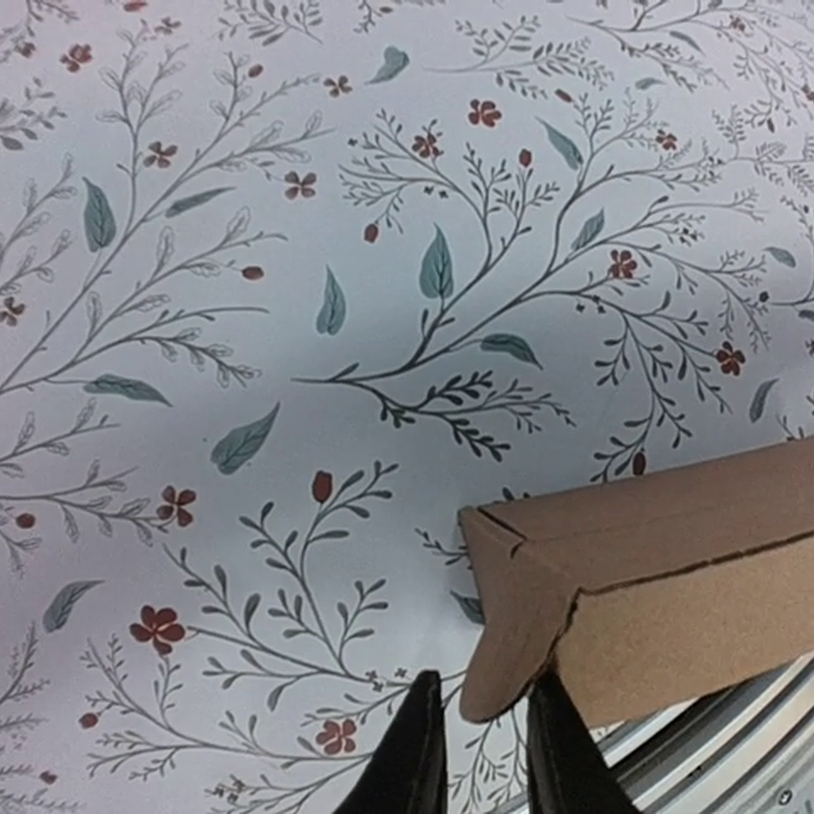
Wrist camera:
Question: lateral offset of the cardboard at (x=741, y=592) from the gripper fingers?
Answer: Lining my fingers up with the cardboard takes a sideways move of 65 mm right.

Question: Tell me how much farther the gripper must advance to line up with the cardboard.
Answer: The forward offset of the cardboard from the gripper's fingertips along the approach axis is 38 mm.

